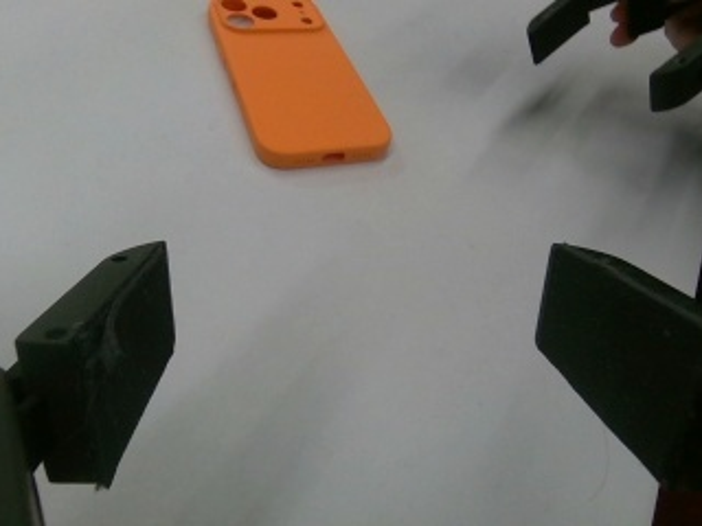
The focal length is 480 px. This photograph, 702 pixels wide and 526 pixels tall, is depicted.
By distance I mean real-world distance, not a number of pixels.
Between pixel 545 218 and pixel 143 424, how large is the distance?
0.720 ft

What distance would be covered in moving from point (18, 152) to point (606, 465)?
0.28 m

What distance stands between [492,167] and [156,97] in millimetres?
192

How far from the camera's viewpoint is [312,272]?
0.21 metres

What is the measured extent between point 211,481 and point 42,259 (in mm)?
112

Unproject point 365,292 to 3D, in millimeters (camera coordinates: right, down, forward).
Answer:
(6, 13, 209)

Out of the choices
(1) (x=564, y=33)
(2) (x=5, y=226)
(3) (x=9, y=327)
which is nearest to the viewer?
(3) (x=9, y=327)

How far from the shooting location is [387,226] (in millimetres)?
234

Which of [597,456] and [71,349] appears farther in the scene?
[597,456]

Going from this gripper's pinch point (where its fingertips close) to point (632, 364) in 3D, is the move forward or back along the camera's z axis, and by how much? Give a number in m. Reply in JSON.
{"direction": "back", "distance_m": 0.029}

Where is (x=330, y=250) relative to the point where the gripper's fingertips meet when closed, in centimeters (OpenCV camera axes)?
(-0.9, -0.8, 10.6)

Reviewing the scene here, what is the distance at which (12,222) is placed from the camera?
7.39 inches

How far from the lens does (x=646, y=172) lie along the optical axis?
0.31 m

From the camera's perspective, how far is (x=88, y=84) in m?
0.25

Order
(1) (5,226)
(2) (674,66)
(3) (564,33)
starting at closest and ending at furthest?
(1) (5,226) → (2) (674,66) → (3) (564,33)

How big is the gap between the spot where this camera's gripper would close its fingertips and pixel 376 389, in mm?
87

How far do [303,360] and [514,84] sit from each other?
0.26 meters

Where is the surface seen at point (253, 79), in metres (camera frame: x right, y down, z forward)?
(-0.055, -0.102, 0.261)

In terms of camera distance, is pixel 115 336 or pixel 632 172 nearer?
pixel 115 336

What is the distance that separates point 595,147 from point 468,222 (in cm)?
12.4

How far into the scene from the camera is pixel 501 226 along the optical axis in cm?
25.3

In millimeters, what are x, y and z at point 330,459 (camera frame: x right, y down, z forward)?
(-8, 68, 166)

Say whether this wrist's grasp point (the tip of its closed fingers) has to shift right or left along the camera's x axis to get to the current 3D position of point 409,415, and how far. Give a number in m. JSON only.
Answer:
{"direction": "right", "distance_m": 0.022}

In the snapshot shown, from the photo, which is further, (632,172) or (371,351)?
(632,172)

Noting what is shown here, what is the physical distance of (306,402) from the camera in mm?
175

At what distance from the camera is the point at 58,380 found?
6.4 cm

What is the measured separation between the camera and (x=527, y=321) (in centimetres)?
22.1
